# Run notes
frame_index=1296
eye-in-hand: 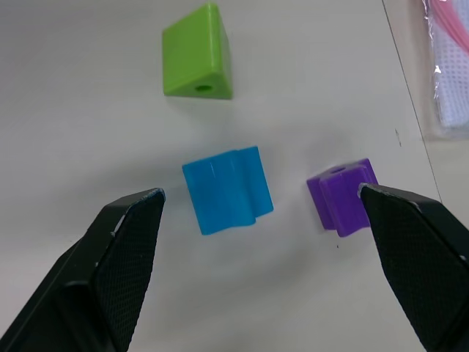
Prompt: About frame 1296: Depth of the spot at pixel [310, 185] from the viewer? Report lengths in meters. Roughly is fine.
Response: 0.15

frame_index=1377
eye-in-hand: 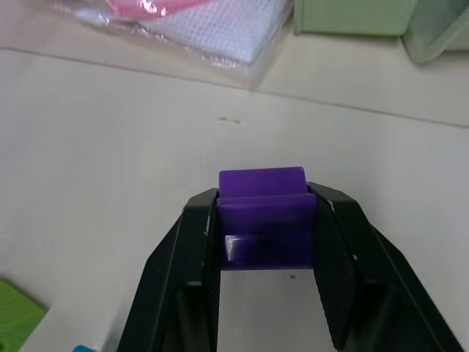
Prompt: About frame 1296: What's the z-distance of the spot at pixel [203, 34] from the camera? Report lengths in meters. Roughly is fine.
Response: 0.12

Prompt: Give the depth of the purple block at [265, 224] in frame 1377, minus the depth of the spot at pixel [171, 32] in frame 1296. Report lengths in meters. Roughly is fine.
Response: -0.05

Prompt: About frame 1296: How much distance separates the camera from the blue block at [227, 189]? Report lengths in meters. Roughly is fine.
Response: 0.11

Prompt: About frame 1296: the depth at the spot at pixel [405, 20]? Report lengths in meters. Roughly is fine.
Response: 0.21

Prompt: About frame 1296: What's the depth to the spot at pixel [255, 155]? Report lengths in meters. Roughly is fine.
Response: 0.12

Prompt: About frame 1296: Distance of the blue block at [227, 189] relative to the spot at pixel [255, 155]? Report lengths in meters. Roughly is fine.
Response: 0.02

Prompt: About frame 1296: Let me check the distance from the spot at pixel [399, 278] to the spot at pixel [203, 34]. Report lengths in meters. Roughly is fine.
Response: 0.11

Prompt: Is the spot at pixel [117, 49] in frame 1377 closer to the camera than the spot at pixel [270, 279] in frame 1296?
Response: no

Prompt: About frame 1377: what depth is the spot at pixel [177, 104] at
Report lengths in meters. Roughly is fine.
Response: 0.16

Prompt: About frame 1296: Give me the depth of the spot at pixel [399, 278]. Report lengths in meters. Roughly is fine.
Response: 0.08

